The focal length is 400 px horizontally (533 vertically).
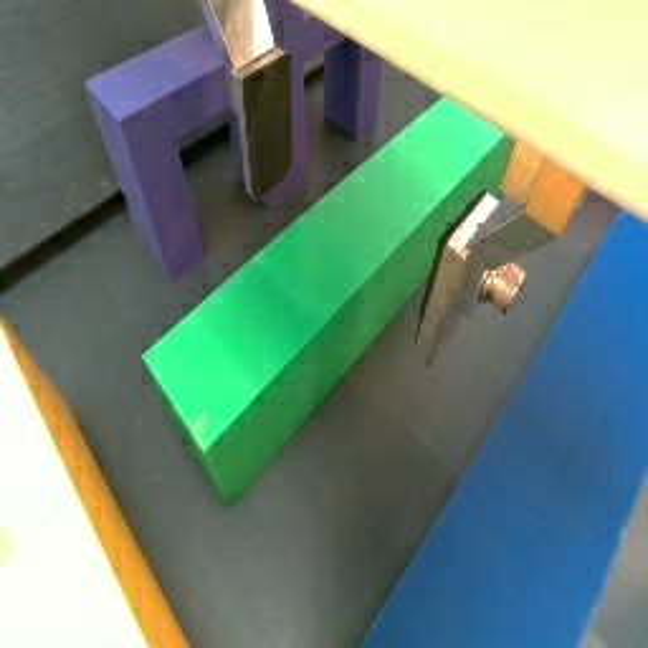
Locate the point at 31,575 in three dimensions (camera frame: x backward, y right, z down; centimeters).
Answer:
(-8.5, -6.1, 4.0)

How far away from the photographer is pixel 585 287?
0.143 m

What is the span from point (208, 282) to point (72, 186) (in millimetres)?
85

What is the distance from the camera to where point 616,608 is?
12.8 cm

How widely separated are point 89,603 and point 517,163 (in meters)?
0.115

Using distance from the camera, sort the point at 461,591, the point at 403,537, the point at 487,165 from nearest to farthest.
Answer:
the point at 461,591
the point at 403,537
the point at 487,165

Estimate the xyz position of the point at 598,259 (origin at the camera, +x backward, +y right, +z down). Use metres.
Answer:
(-0.150, 0.108, -0.019)

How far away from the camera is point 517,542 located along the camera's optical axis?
10.2cm

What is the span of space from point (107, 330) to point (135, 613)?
0.406 feet

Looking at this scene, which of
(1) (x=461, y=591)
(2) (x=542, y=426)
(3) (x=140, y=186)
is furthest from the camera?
(3) (x=140, y=186)

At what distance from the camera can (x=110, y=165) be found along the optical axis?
0.707ft

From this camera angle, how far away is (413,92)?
282 mm

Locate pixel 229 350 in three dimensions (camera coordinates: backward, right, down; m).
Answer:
(-0.133, -0.029, 0.006)

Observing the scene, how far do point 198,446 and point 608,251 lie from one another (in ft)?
0.523

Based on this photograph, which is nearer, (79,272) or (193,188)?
(79,272)

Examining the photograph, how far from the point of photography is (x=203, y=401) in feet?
0.407

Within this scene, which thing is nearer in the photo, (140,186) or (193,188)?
(140,186)

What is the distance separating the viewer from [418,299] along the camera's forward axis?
0.623 feet

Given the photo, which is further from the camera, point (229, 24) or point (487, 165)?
point (487, 165)

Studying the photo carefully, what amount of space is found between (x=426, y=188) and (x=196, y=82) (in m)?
0.101

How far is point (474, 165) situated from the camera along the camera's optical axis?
0.180 metres

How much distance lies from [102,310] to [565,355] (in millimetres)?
195

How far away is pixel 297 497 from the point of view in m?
0.146
